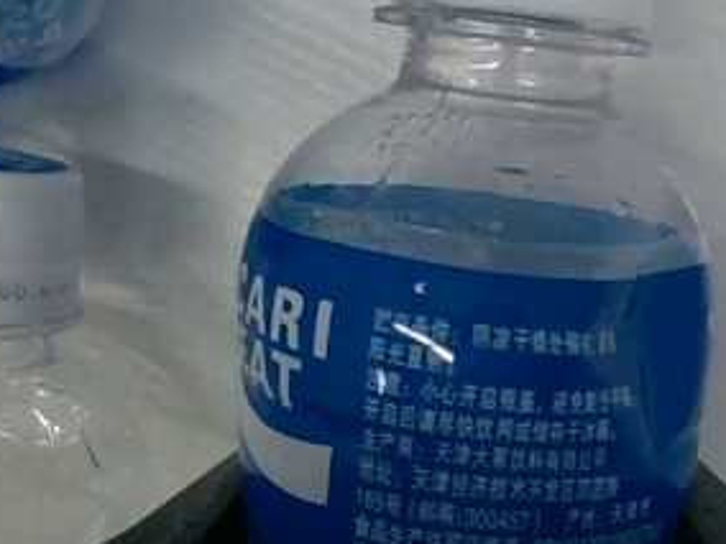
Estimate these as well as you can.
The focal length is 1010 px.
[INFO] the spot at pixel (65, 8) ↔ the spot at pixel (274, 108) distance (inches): 1.4
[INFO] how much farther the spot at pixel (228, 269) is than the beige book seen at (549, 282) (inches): Not in view.
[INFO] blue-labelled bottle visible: 1.
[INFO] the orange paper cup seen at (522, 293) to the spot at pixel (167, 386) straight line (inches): Orange paper cup not visible.
